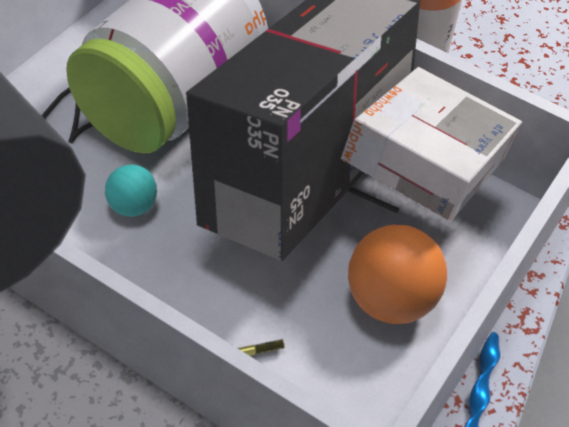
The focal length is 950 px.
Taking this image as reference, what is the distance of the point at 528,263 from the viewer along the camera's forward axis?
562 millimetres

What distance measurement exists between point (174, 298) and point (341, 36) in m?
0.180

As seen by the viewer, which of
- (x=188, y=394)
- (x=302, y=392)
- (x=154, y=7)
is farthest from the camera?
(x=154, y=7)

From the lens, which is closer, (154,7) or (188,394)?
(188,394)

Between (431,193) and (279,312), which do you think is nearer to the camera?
(431,193)

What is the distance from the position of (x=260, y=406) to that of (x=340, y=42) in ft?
0.673

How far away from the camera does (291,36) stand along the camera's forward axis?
53.7cm

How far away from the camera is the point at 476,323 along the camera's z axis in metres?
0.478

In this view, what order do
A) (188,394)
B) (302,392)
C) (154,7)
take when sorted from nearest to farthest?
(302,392)
(188,394)
(154,7)

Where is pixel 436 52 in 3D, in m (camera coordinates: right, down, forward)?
(0.096, -0.102, 0.602)

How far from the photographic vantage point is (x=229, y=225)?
532mm

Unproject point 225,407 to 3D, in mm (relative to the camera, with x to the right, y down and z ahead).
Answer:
(-31, 101, 495)

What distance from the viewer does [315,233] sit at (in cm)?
59.8

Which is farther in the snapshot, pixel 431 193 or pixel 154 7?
pixel 154 7

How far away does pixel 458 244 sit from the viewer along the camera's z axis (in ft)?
1.967

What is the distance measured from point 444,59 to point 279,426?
0.853ft

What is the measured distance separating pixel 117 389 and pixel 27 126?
1.034 feet

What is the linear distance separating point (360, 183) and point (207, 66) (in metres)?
0.126

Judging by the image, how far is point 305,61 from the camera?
515 mm

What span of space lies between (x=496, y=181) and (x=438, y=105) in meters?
0.099

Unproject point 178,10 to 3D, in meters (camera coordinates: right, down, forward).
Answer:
(-0.066, -0.125, 0.589)

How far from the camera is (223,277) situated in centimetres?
57.3

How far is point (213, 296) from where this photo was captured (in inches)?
22.21
